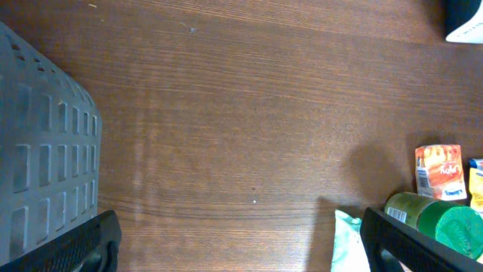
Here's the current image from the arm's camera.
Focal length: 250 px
> Sideways move to line up with the grey slotted basket located at (50, 123), please. Roughly is fine. Reply in plain English.
Measured left/right from the fingertips, the grey slotted basket located at (50, 123) sits 143 millimetres left.
> How much higher or lower than the tool line is the grey slotted basket located at (50, 123), as seen by the wrist camera? Roughly is fine. Reply in plain English.
In the tool frame, the up-or-down offset from the tool line to the grey slotted basket located at (50, 123) is 1 millimetre up.
> In the direction the gripper is pointing, how far off is the grey slotted basket located at (50, 123)? Roughly is fine. Reply in plain English.
The remaining forward travel before the fingers are even with the grey slotted basket located at (50, 123) is 96 millimetres.
> From the tips of the fingers, how far is it to the green-lidded jar located at (448, 221)? Roughly is fine. Reply in plain English.
From the fingertips, the distance to the green-lidded jar located at (448, 221) comes to 294 millimetres.
